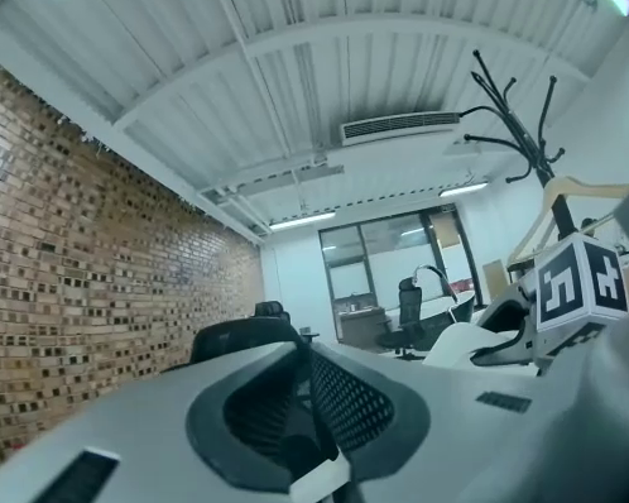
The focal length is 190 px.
- how about point [426, 101], is it farther than 600 cm from the camera
- No.
- Compute the depth of point [316, 317] in camera coordinates. I need it in cm.
- Looking through the camera, point [316, 317] is about 596 cm away.
- So how far away from us is point [395, 204] in this picture? I need it in cm.
- In this image, the depth of point [395, 204] is roughly 621 cm.
- Where along the depth axis is point [217, 317], counting from the camera? I need it in cm.
- The image puts point [217, 317] at a depth of 349 cm.
- Estimate depth: point [428, 319]. I need it in cm.
- Seen from the camera, point [428, 319] lies at a depth of 390 cm.
- Report the depth value at point [419, 260]. I need it in cm.
- The camera sees point [419, 260] at a depth of 628 cm.
- How far does the camera sit from point [157, 201]? I need it in cm.
- The camera sees point [157, 201] at a depth of 238 cm.
